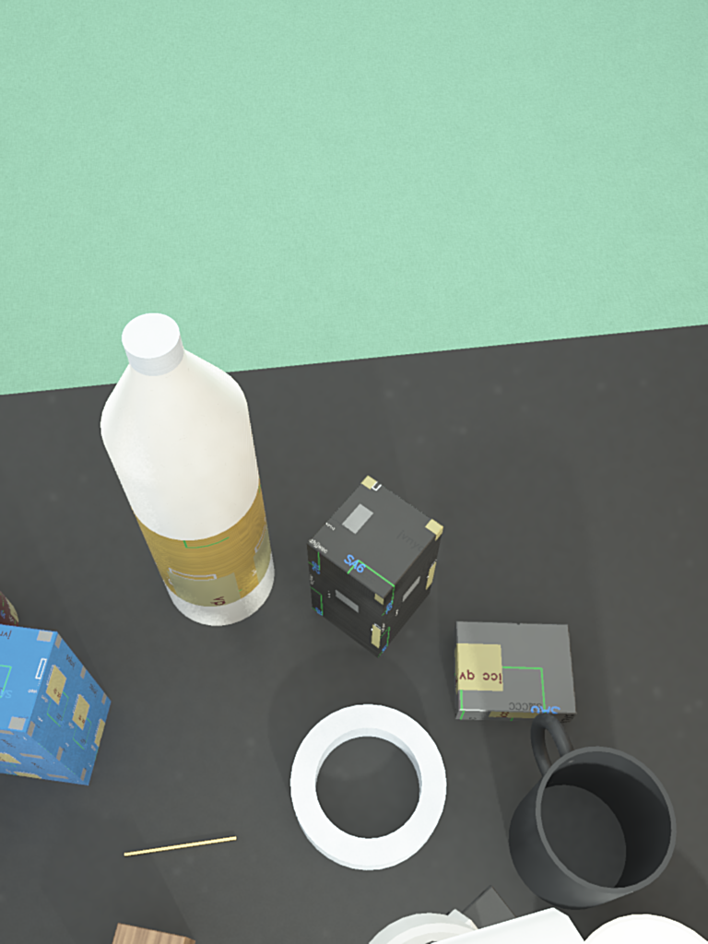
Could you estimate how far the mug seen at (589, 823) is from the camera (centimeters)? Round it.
65
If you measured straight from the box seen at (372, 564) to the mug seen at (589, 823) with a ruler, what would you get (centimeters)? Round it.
25
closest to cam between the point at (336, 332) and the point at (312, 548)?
point at (312, 548)
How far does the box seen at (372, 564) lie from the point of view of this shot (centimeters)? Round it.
62
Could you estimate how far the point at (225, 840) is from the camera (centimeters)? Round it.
64
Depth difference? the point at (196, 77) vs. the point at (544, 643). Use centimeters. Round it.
141
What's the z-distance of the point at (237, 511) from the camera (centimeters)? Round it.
59
